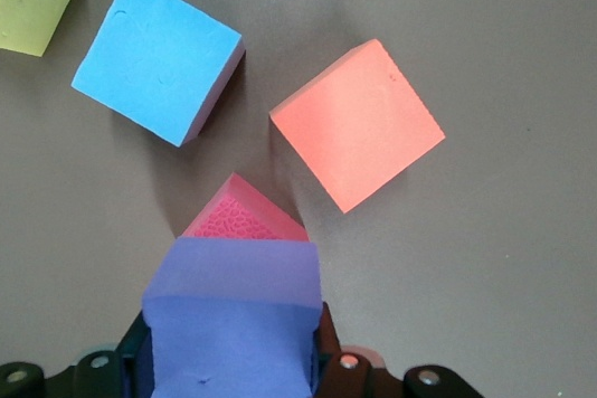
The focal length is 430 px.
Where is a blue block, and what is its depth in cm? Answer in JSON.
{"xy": [161, 59], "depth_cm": 20.2}
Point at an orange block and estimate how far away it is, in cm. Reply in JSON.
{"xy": [357, 123], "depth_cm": 20.7}
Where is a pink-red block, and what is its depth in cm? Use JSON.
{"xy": [238, 212], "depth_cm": 21.3}
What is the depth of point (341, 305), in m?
0.287
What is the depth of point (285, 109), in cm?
20.6
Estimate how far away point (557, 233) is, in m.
0.279
